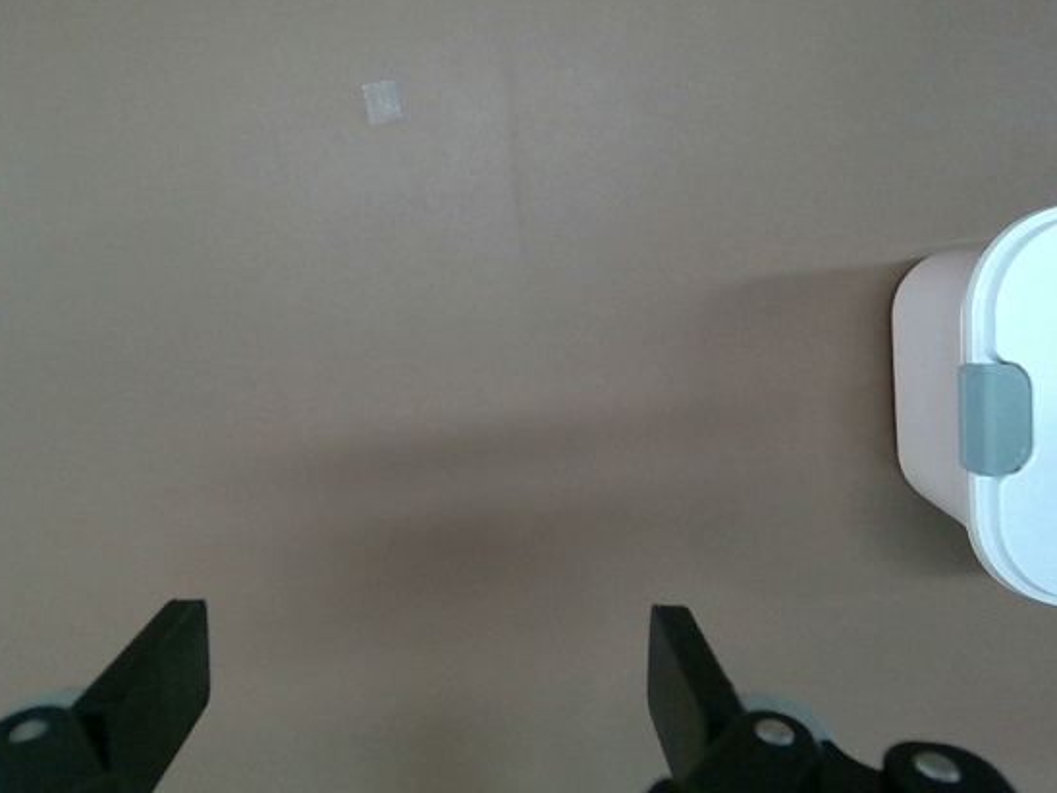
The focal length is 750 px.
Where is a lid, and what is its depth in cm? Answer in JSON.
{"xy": [1027, 300], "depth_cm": 42.3}
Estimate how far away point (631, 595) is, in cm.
60.3
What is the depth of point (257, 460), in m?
0.587
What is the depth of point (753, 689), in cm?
61.3
